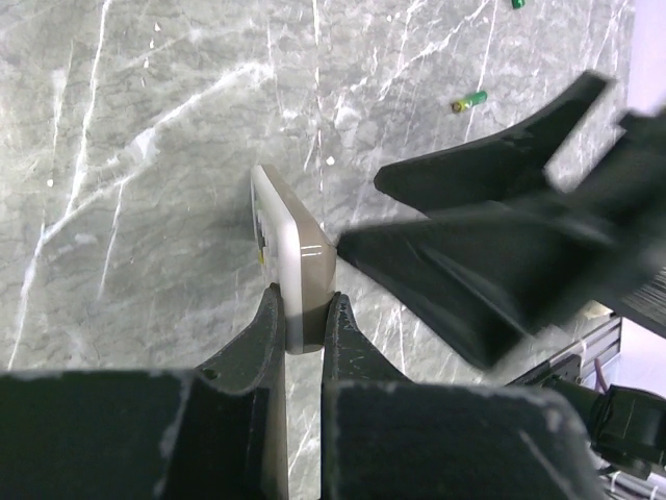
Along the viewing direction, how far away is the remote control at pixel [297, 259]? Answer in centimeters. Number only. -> 12.8
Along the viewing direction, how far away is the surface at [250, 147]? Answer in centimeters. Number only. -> 24.5
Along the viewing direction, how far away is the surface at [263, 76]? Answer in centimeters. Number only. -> 24.6
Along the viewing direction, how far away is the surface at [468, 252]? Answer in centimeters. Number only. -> 14.3
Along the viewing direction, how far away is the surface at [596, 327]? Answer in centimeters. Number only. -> 64.7
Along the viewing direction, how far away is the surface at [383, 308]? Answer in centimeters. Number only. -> 33.3
